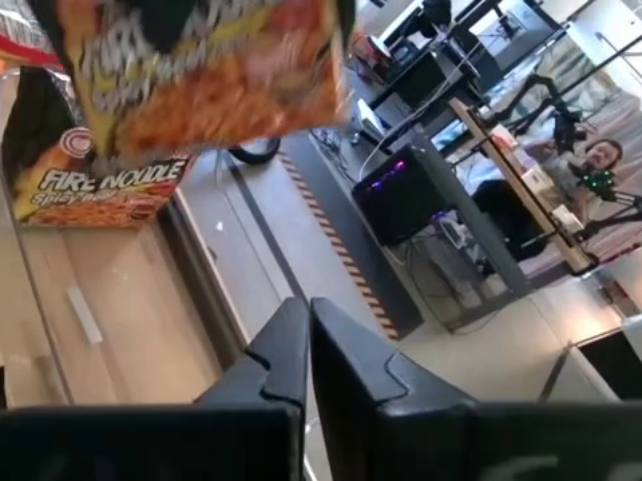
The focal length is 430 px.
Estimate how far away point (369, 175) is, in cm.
314.1
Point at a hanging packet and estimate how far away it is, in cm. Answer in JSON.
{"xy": [199, 67], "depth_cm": 17.8}
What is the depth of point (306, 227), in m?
2.42
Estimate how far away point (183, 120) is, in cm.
18.9
